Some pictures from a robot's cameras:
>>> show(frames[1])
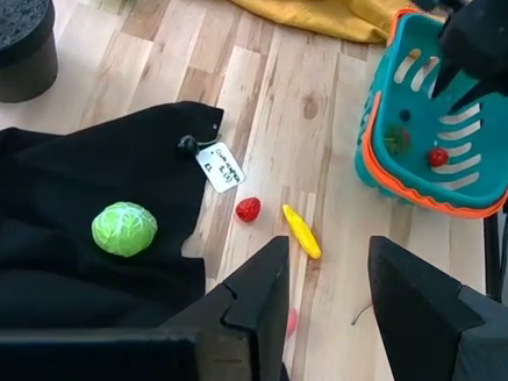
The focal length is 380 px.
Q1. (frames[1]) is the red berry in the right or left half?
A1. right

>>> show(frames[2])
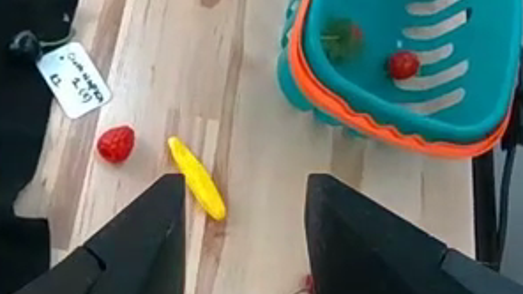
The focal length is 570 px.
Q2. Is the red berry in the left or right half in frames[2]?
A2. left

